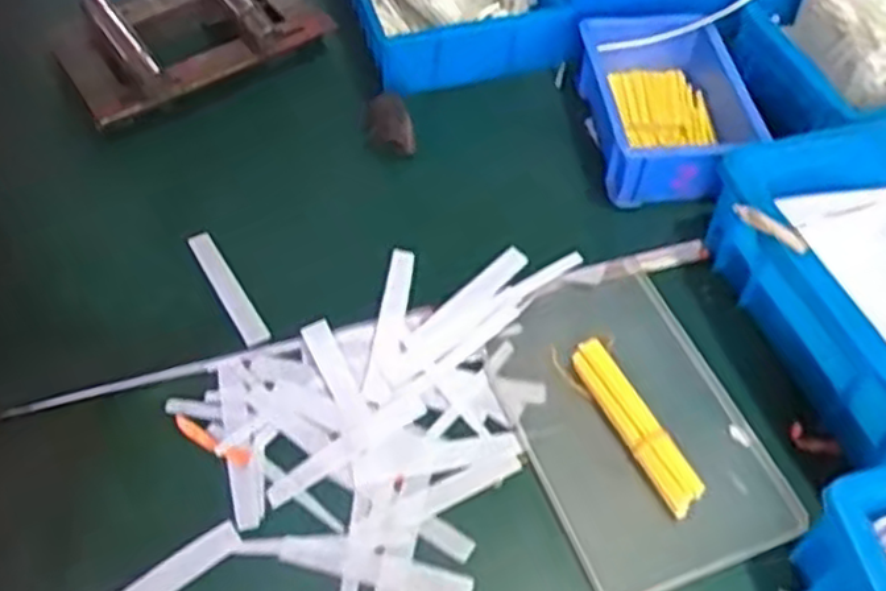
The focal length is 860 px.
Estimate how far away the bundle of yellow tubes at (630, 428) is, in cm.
47.1
